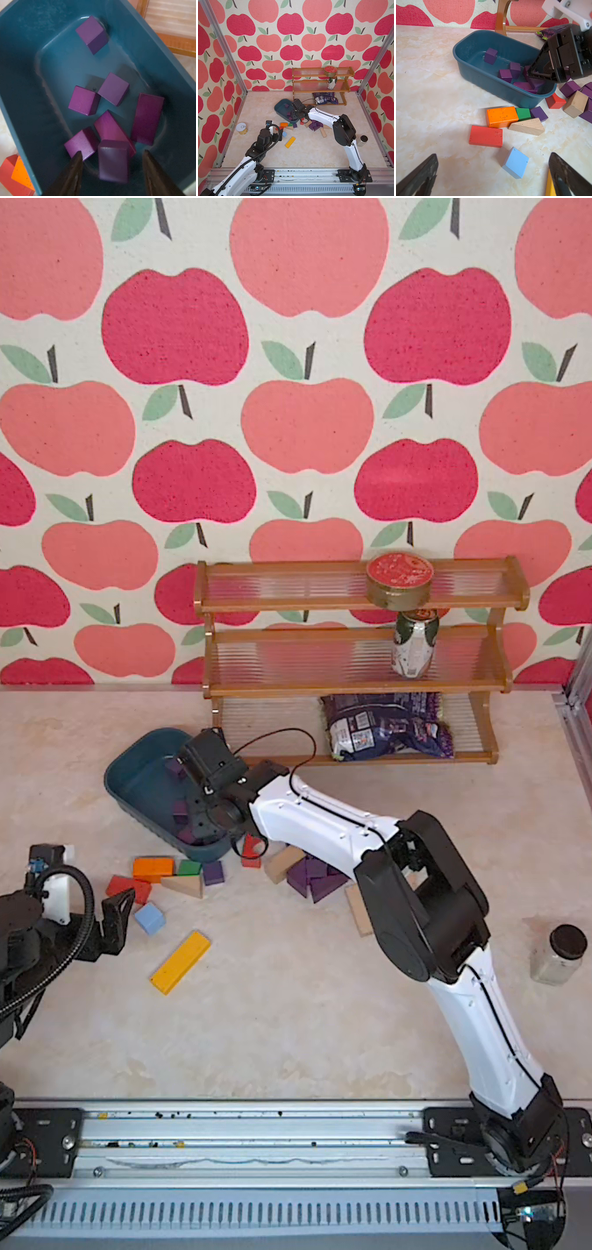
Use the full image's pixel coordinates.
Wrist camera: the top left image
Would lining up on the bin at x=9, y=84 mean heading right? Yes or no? no
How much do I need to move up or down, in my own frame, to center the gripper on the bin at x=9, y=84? I'd say 4.0 centimeters up.
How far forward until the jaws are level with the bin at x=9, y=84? 5.7 centimeters ahead.
